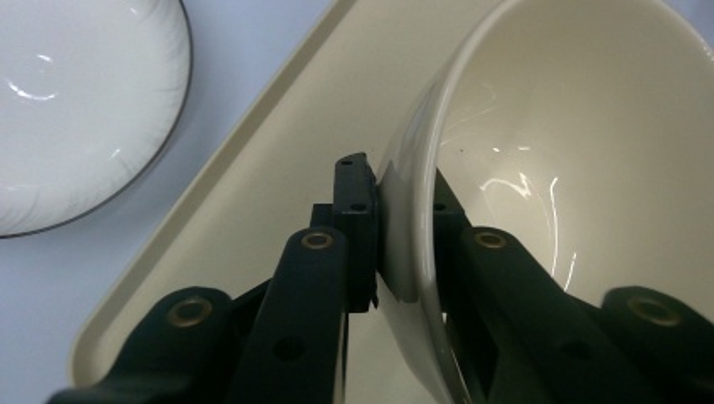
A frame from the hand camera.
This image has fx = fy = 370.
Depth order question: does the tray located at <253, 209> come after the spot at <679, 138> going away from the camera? yes
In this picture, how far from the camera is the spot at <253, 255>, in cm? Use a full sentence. The spot at <253, 255> has a depth from the camera of 20.6cm.
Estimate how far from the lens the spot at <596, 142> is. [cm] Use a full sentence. The spot at <596, 142> lies at roughly 13.7cm from the camera.
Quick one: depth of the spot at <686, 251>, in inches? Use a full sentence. Seen from the camera, the spot at <686, 251> lies at a depth of 4.9in.
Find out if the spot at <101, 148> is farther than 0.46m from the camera no
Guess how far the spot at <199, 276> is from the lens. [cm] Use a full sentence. In this image, the depth of the spot at <199, 276> is roughly 20.1cm.
